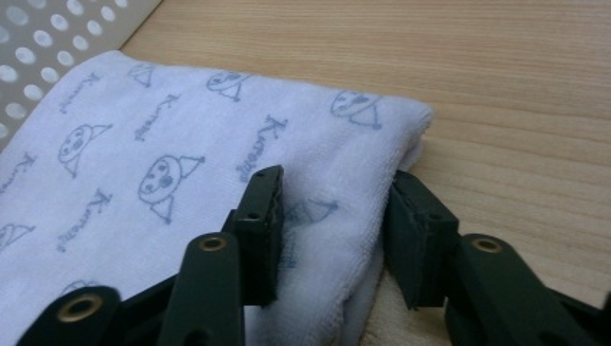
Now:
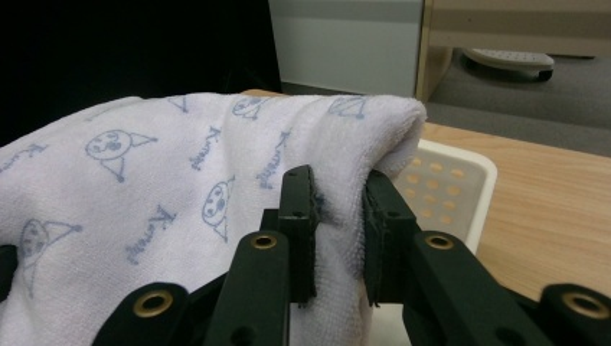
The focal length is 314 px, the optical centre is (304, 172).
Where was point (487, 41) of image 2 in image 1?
out of view
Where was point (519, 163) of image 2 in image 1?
out of view
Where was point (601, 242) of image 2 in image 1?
out of view
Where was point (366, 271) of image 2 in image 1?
on the gripper
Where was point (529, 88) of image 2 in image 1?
out of view
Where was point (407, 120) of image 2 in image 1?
moved
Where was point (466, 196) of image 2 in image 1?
out of view
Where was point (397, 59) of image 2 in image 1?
out of view
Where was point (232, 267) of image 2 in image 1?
on the gripper
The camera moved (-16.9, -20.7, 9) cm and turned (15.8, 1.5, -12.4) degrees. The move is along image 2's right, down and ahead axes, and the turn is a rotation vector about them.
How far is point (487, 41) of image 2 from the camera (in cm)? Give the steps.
Match in image 1: out of view, so can't triangulate
Estimated depth: about 110.1 cm
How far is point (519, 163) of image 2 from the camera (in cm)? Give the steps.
Match in image 1: out of view, so can't triangulate
Estimated depth: about 31.2 cm
